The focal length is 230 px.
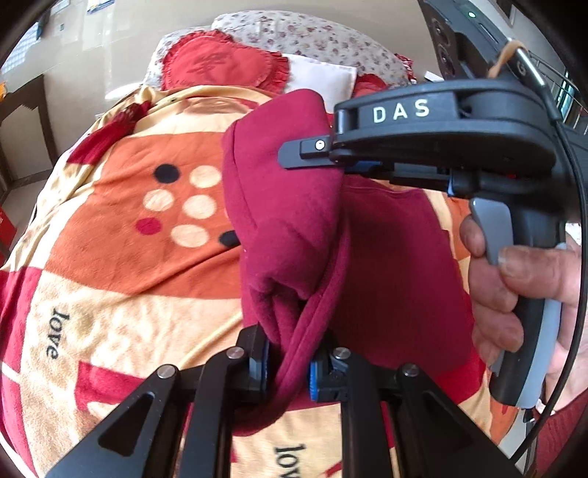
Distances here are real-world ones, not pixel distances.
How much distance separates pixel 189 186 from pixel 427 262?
29.6 centimetres

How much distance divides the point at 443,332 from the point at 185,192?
1.085ft

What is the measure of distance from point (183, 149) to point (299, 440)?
358mm

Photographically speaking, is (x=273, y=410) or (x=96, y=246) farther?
(x=96, y=246)

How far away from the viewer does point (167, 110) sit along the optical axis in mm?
317

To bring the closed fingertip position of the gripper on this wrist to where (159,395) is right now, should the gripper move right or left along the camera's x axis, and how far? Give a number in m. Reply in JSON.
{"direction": "left", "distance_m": 0.040}

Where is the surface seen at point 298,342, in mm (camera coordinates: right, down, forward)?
(6, 36, 84)

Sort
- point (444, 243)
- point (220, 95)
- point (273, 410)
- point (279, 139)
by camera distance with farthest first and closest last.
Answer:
point (220, 95)
point (444, 243)
point (279, 139)
point (273, 410)

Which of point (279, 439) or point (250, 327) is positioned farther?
point (279, 439)

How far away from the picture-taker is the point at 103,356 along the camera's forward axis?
5.49 inches

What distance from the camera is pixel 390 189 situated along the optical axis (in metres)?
0.260

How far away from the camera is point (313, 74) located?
0.599 metres

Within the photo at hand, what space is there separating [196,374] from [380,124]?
110 mm

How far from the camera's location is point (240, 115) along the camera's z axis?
323 millimetres

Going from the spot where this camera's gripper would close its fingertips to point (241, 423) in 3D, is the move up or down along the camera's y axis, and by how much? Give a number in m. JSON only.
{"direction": "down", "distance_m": 0.035}

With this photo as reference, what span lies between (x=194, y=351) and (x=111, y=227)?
0.167 m

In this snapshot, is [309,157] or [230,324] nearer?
[309,157]

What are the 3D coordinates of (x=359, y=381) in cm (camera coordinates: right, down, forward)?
(2.5, 4.3, 6.2)

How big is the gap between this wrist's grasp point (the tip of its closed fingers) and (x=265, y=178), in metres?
0.083

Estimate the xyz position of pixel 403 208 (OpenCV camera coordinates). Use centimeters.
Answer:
(15.1, -5.4, 25.2)

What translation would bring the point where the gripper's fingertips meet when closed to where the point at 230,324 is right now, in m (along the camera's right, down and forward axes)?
(-0.047, 0.030, 0.061)

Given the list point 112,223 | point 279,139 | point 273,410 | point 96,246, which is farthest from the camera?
point 112,223

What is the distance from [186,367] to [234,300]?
0.079 metres

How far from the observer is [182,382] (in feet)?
0.217

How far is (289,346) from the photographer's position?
8.4 cm

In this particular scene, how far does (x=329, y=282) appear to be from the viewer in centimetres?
9.7

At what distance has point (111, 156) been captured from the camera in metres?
0.238
